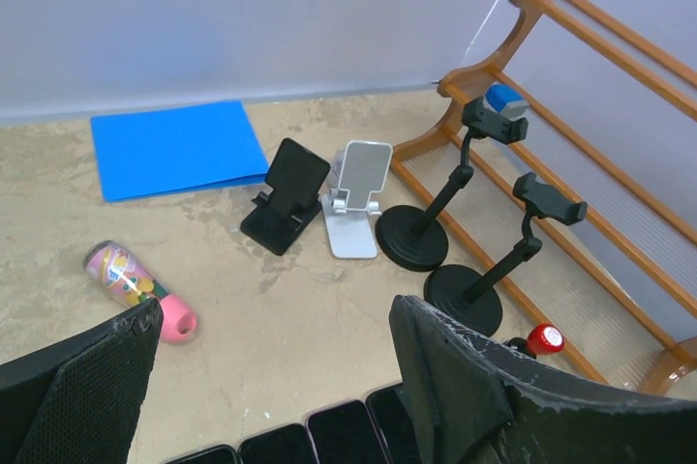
how much to nudge the hand left or right for the black phone located at 386,408
(Unit: centimetres) Just the number. Positive means right. -> 9.5
What is the depth gap between the gripper fingertips and the black phone located at 386,408, along the approach direction only, in centimetres? Just the number. -> 8.4
find the forward offset of the black stand located at 287,210 from the fingertips along the approach axis
(Unit: centimetres) Just the number. -> 29.7
